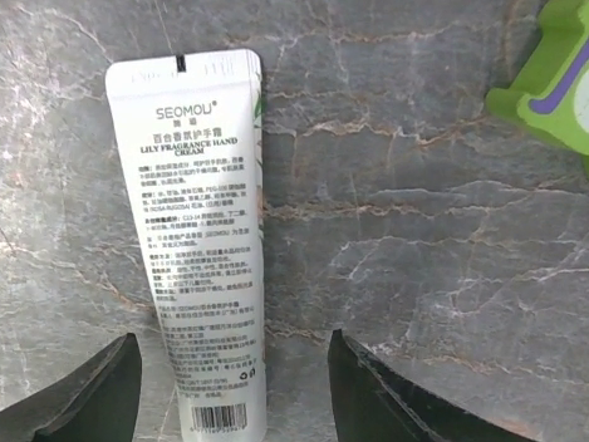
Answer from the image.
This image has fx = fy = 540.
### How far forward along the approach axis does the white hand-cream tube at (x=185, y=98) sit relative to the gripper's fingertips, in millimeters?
37 millimeters

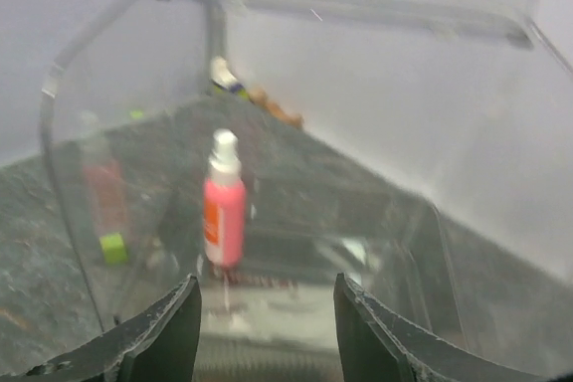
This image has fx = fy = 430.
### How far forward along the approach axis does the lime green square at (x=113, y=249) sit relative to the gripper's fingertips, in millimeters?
232 millimeters

